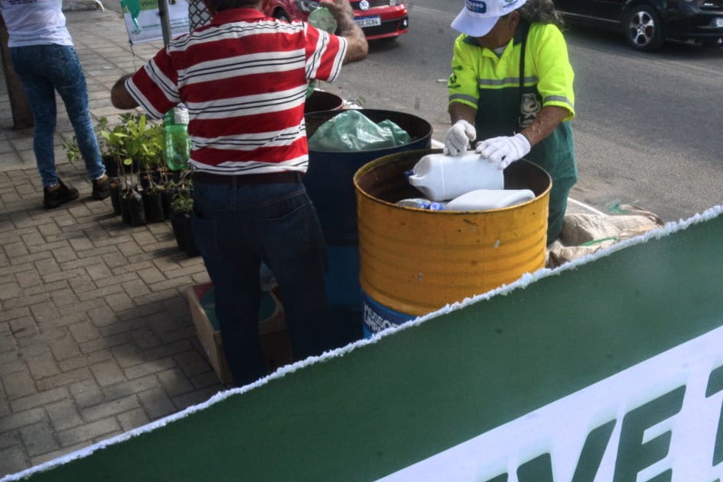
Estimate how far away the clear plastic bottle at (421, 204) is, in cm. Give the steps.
Edges: (397, 202), (445, 208)
Physical span ≈ 16.6 cm
Span in the image = √((445 − 397)² + (208 − 202)²) = 48 px
Focal length ≈ 830 px
Depth = focal length × physical span ÷ span in the image = 830 × 16.6 ÷ 48 = 287.0 cm
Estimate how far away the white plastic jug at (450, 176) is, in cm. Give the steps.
Edges: (408, 179), (503, 174)
Physical span ≈ 34.7 cm
Span in the image = √((503 − 408)² + (179 − 174)²) = 95 px
Depth = focal length × physical span ÷ span in the image = 830 × 34.7 ÷ 95 = 303.2 cm
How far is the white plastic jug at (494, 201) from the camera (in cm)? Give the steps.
Edges: (451, 199), (532, 199)
Physical span ≈ 27.5 cm
Span in the image = 532 − 451 = 81 px
Depth = focal length × physical span ÷ span in the image = 830 × 27.5 ÷ 81 = 281.8 cm
